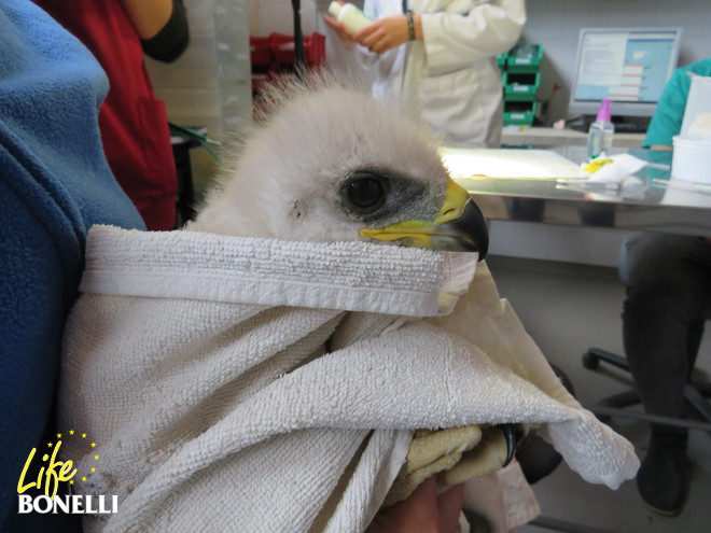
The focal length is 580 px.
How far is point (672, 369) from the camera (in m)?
1.207
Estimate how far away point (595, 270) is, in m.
2.326
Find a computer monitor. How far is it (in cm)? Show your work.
Position in the image: (623, 69)
Edges: (570, 96), (680, 40)
Apparent span = √((680 - 570)² + (96 - 40)²) = 123 px
True span ≈ 46.0 cm
Depth = focal length × true span / apparent span = 580 × 46.0 / 123 = 216.9 cm
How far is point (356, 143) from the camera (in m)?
0.533
